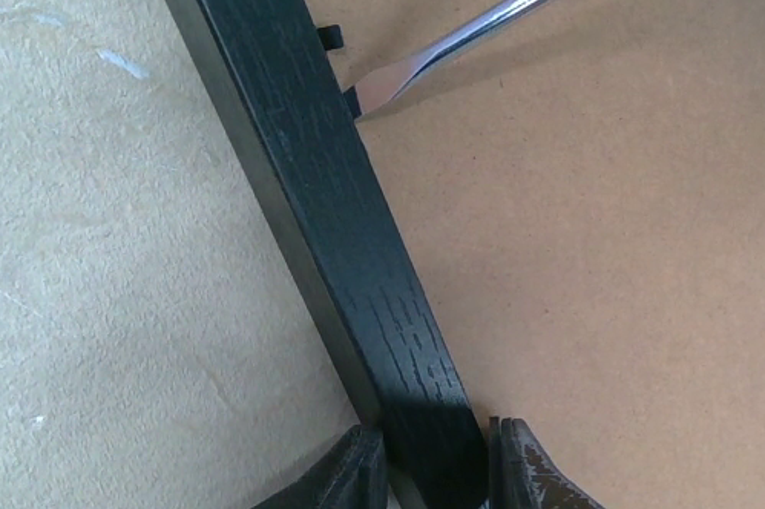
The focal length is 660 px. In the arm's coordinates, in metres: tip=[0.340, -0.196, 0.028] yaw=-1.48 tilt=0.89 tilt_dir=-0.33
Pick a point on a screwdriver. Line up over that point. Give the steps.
Screwdriver: at (391, 80)
Going straight down, the gripper lands at: (441, 436)
Offset right in the image: about -0.012 m
Offset up in the image: about 0.076 m
Image right, in the arm's axes = (cos(yaw), sin(yaw)) = (cos(-1.48), sin(-1.48)) = (0.091, -0.996)
Image up, in the arm's axes = (-sin(yaw), cos(yaw)) = (0.996, 0.091)
Move = offset right * image right + offset up * image up = -0.012 * (0.091, -0.996) + 0.076 * (0.996, 0.091) = (0.075, 0.019) m
Goal = tip + move = (0.340, -0.196) + (0.075, 0.019) = (0.415, -0.177) m
Distance to move = sqrt(0.075^2 + 0.019^2) = 0.077 m
Already lined up (within 0.02 m)? 0.077 >= 0.02, so no
